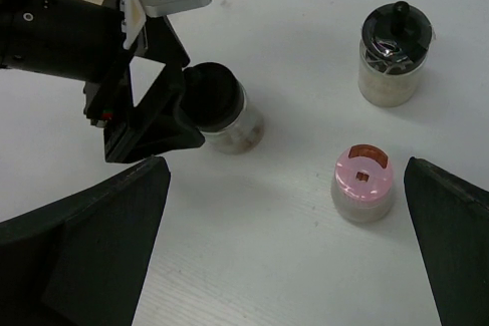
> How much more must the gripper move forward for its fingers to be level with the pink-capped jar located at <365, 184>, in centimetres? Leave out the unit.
7.8
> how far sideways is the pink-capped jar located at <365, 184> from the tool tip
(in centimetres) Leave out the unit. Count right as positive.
6.4
